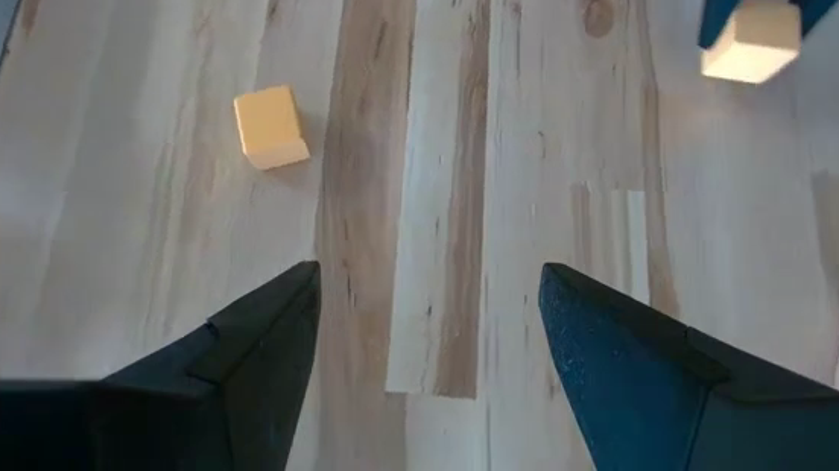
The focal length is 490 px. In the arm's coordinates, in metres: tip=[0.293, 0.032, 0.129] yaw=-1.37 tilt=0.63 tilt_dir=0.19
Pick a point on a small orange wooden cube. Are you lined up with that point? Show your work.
Small orange wooden cube: at (272, 128)
Where the gripper would land if lowered straight down: (413, 319)
Gap right in the image ≈ -0.068 m
Gap up in the image ≈ 0.087 m
Image right, in the arm's axes = (cos(yaw), sin(yaw)) = (cos(-1.37), sin(-1.37)) = (0.199, -0.980)
Image up, in the arm's axes = (-sin(yaw), cos(yaw)) = (0.980, 0.199)
Move = gap right · image right + gap up · image up = -0.068 · (0.199, -0.980) + 0.087 · (0.980, 0.199) = (0.072, 0.084) m
Target = tip + move = (0.293, 0.032) + (0.072, 0.084) = (0.365, 0.116) m
Length of the move = √(0.072² + 0.084²) = 0.111 m
Lined up (within 0.02 m)? 0.111 ≥ 0.02, so no
